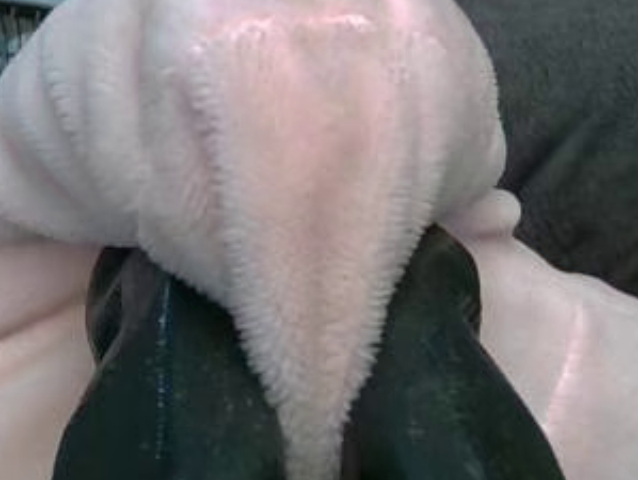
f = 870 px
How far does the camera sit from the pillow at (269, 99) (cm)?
Roughly 7 cm.
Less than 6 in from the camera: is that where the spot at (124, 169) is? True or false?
True.
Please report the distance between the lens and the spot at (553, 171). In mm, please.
Roughly 253 mm.
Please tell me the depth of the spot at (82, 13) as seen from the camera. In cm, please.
Roughly 8 cm.
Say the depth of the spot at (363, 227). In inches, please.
Roughly 3 in.
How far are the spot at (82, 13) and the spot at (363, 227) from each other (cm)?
Roughly 4 cm.
